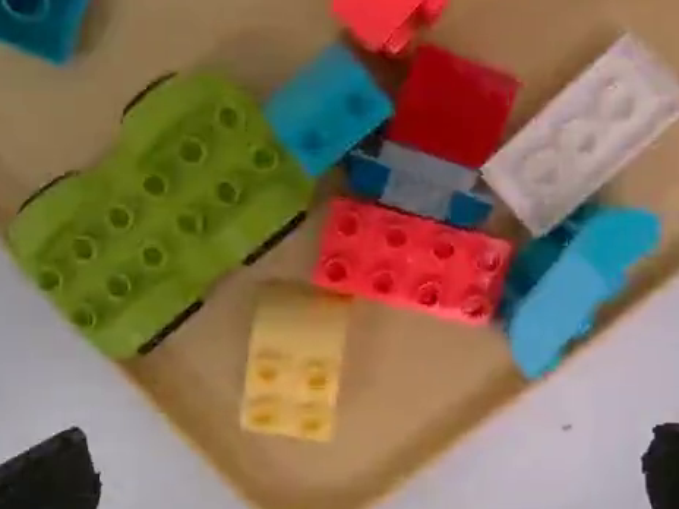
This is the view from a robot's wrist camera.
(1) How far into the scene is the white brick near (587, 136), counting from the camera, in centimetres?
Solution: 18.5 cm
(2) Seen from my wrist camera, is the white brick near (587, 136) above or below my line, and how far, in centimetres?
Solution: 2.5 cm up
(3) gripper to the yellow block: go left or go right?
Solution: Left
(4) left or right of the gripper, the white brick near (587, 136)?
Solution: Right
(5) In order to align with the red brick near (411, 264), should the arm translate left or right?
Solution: Right
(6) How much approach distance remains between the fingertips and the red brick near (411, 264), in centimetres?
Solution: 10.3 cm
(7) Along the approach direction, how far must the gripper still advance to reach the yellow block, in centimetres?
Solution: 8.7 cm
